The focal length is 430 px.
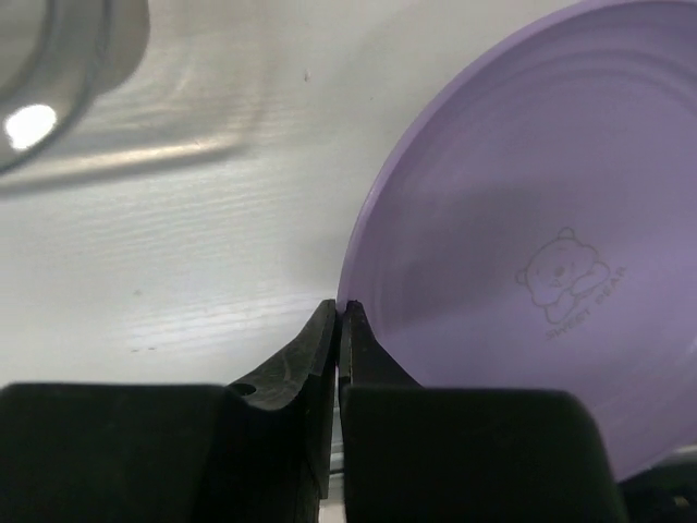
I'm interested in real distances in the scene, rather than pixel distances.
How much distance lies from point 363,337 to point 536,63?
10.1 centimetres

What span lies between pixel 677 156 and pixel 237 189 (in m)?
0.17

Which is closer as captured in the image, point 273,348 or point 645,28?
point 645,28

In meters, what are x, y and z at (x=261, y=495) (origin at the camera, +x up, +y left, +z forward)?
(-0.027, 0.011, 0.047)

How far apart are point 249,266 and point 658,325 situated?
0.591ft

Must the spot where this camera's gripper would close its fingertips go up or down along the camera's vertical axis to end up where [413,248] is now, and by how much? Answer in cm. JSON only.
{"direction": "up", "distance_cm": 2.2}

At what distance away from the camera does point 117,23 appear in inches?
6.29

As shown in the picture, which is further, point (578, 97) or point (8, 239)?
point (8, 239)

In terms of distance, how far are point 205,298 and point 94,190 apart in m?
0.06

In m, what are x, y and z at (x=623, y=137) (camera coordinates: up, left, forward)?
(0.043, -0.095, 0.152)

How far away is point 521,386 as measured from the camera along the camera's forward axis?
18.4 cm

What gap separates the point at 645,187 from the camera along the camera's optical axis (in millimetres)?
161

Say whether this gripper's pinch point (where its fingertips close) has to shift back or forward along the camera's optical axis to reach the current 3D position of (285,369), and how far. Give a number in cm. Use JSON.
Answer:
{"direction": "back", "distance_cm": 6.3}

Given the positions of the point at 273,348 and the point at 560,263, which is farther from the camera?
the point at 273,348

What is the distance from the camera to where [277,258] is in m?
0.19

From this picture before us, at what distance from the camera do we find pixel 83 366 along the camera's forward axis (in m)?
0.20

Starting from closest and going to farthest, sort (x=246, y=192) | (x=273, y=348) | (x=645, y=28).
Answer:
(x=645, y=28) < (x=246, y=192) < (x=273, y=348)

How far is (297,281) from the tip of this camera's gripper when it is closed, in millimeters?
48

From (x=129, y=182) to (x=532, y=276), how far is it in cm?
16.9

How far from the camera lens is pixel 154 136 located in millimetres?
172

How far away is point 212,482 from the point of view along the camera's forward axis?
0.03m

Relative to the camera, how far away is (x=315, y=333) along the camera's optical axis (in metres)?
0.11

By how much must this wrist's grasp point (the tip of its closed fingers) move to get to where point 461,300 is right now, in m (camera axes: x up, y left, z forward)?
(0.003, -0.046, 0.019)

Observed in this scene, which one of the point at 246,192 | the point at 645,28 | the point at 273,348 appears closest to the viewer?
the point at 645,28

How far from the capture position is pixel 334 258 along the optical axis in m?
0.19

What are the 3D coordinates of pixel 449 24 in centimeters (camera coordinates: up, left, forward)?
(9.0, -3.5, 16.3)

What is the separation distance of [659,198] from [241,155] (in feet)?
0.55
